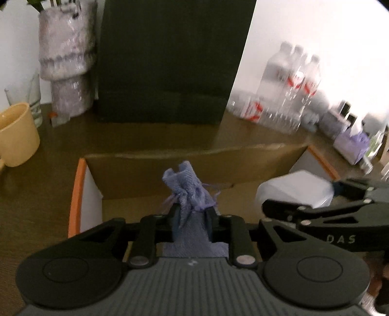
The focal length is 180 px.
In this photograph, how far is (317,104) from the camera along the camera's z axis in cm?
44.5

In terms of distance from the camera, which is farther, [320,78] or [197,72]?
[320,78]

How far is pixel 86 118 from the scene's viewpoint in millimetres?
324

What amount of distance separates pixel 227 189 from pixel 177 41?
0.836 ft

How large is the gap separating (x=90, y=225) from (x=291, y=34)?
1.903 ft

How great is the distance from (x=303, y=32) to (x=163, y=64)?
412 millimetres

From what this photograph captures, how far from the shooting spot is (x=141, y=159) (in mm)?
185

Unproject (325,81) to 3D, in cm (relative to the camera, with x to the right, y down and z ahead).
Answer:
(45.6, -28.1, 45.2)

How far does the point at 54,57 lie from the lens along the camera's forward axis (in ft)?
0.694

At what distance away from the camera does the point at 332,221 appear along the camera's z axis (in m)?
0.088

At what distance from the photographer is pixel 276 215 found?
146 mm

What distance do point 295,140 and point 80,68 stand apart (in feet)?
1.705

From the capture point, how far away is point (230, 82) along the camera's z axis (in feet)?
1.055

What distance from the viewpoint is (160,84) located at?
306mm

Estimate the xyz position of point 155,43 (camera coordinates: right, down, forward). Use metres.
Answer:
(-0.063, -0.202, 0.252)

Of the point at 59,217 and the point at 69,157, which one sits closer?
the point at 59,217

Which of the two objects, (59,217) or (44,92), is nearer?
(59,217)

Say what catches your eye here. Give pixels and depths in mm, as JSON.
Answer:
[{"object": "open cardboard box", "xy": [155, 167], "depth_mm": 197}, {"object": "lilac drawstring pouch", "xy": [187, 191], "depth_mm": 149}]
